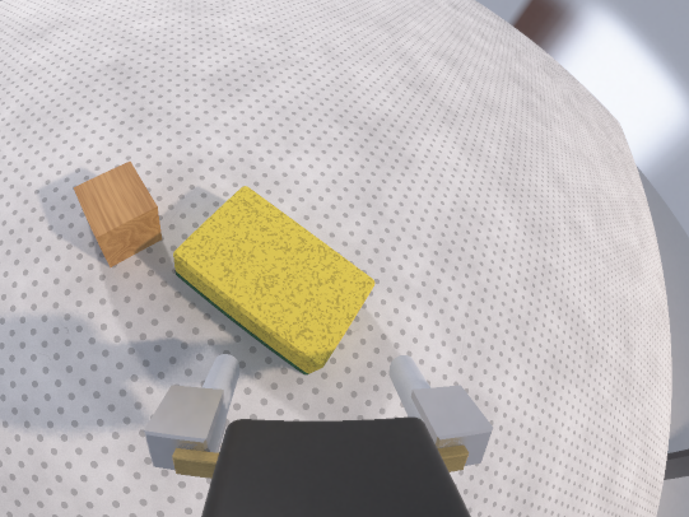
Query: depth check: the spot at (215,143) beyond the cube at (120,213)?
Result: yes
Query: How far back from the lens is the spot at (631,420) in millimeters? Just the number.
Result: 310
Query: From this vantage point, how far off is the spot at (209,243) in millimeters? Just the number.
Result: 193
Query: Roughly how far is the sponge at (274,279) from the cube at (120,213) in the actual scene in millimeters? Just the number.
Result: 95
